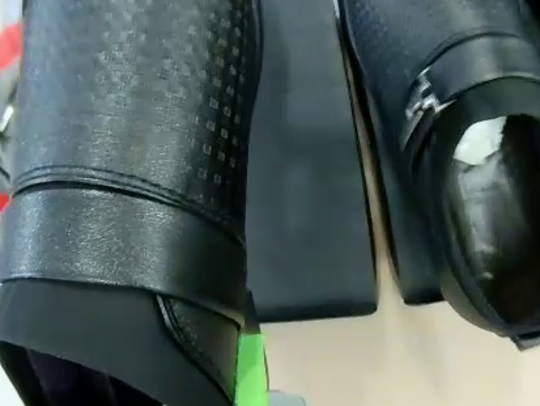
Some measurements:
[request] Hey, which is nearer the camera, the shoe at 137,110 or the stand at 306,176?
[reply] shoe
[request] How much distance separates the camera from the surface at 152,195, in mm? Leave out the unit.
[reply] 100
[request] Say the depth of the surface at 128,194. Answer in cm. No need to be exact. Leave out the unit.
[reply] 10
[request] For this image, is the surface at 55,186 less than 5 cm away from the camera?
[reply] No.
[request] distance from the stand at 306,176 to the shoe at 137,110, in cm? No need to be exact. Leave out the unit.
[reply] 19
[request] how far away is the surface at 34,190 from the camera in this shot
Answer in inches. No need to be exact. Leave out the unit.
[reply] 4
